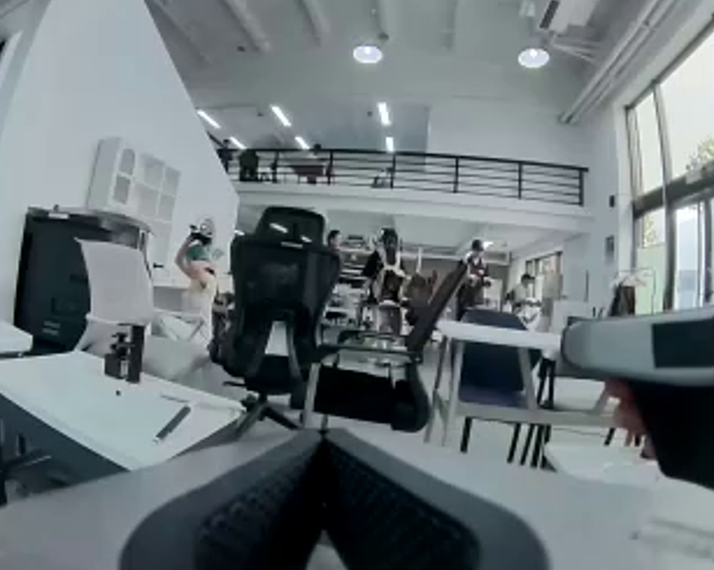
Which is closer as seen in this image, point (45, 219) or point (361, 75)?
point (45, 219)

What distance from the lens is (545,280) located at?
20.695 ft

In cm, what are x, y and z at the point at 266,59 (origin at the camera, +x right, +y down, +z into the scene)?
(-177.7, -463.7, 616.9)

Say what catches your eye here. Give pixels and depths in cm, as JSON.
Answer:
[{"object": "short dark stroke", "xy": [168, 424], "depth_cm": 72.0}]

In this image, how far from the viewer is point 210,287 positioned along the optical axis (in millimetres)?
2618

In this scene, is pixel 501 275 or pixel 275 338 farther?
pixel 501 275

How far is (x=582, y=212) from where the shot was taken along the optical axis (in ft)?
18.734

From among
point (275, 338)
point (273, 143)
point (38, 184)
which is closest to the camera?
point (275, 338)

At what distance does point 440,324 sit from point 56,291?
179.6 centimetres

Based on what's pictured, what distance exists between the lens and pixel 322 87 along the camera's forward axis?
6087 millimetres

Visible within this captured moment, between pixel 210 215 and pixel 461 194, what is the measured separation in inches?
166.04

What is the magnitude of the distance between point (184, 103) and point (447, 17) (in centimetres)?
453.0

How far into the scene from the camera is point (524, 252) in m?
6.456

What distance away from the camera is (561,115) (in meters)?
5.673

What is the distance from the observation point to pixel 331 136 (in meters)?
6.801

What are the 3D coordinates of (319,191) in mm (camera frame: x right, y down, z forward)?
(-667, -1713, 6277)

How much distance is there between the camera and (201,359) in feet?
5.008

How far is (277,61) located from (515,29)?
451.7cm
